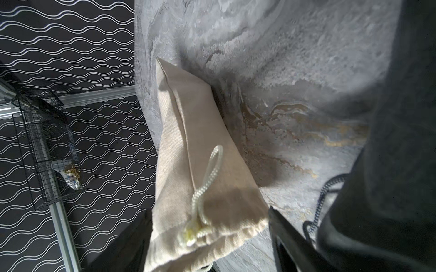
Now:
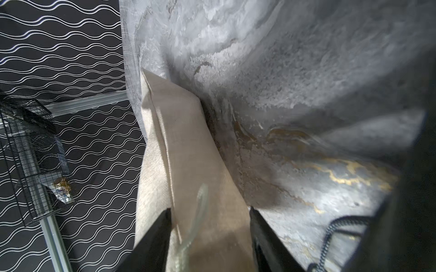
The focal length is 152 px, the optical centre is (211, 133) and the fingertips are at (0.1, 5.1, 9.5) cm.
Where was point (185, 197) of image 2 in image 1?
[199, 159]
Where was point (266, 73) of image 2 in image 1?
[272, 56]
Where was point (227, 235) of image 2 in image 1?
[234, 190]
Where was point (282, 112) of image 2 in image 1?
[285, 89]
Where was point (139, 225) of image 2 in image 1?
[159, 190]
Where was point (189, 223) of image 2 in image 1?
[204, 177]
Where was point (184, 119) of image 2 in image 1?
[197, 100]
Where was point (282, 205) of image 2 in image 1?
[283, 176]
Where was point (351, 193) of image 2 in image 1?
[342, 154]
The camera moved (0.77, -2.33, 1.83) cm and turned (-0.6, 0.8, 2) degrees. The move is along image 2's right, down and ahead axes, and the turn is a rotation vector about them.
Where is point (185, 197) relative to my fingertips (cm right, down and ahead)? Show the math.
Match in image 1: (199, 159)
Lens distortion: small
With the camera's turn undone = (199, 159) rotated by (0.6, -0.8, -2) degrees = (198, 158)
Parallax in y = 158 - 197 = -39 px
Pixels from centre = 158 - 133 = 25 px
Depth = (focal length * move down - pixels from centre * move ahead) / parallax = (152 * (-2.33) - 25 * 1.83) / (-39) = (-354.16 - 45.75) / (-39) = -399.91 / (-39) = 10.3 cm
Right of the camera ~ -1.8 cm
Down from the camera ~ 4.1 cm
From the fingertips = (right, down, depth) - fingertips = (-1.8, 4.1, 10.3) - (0.1, 5.1, 9.5) = (-1.9, -1.0, 0.8) cm
Would the fingertips close on that exact spot? maybe
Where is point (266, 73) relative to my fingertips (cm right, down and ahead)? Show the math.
Match in image 1: (272, 56)
Lens distortion: small, but non-square pixels can throw off triangulation
Estimated depth ~ 10.8 cm
Right of the camera ~ 3.9 cm
Down from the camera ~ -4.0 cm
From the fingertips = (right, down, depth) - fingertips = (3.9, -4.0, 10.8) - (0.1, 5.1, 9.5) = (3.8, -9.1, 1.3) cm
Would the fingertips close on that exact spot? no
